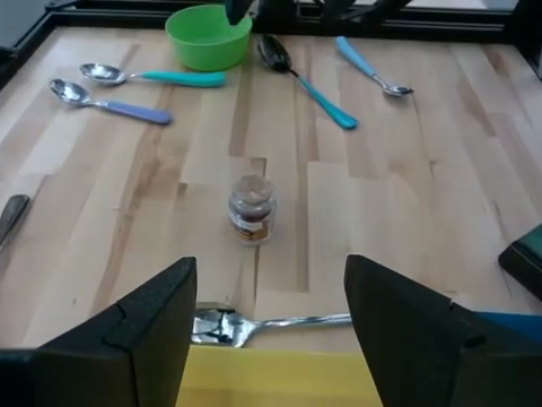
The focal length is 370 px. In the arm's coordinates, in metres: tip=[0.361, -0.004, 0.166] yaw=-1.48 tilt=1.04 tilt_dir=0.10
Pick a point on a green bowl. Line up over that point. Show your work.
Green bowl: pixel (221, 50)
Where the gripper would land: (257, 403)
Error right in the picture ~ -0.037 m
Error up in the picture ~ 0.404 m
Picture right, in the arm's axes = (cos(yaw), sin(yaw)) = (cos(-1.48), sin(-1.48)) = (0.091, -0.996)
Picture up, in the arm's axes = (-sin(yaw), cos(yaw)) = (0.996, 0.091)
Move = error right * picture right + error up * picture up = -0.037 * (0.091, -0.996) + 0.404 * (0.996, 0.091) = (0.399, 0.074) m
Goal = tip + move = (0.361, -0.004) + (0.399, 0.074) = (0.760, 0.070) m
Length of the move = sqrt(0.399**2 + 0.074**2) = 0.406 m
Lined up before moving (within 0.02 m)? 0.406 >= 0.02, so no
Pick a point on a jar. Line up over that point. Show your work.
Jar: pixel (252, 199)
Where the gripper would land: (257, 403)
Error right in the picture ~ -0.002 m
Error up in the picture ~ 0.135 m
Picture right, in the arm's axes = (cos(yaw), sin(yaw)) = (cos(-1.48), sin(-1.48)) = (0.091, -0.996)
Picture up, in the arm's axes = (-sin(yaw), cos(yaw)) = (0.996, 0.091)
Move = error right * picture right + error up * picture up = -0.002 * (0.091, -0.996) + 0.135 * (0.996, 0.091) = (0.134, 0.014) m
Goal = tip + move = (0.361, -0.004) + (0.134, 0.014) = (0.495, 0.010) m
Length of the move = sqrt(0.134**2 + 0.014**2) = 0.135 m
Lined up before moving (within 0.02 m)? 0.135 >= 0.02, so no
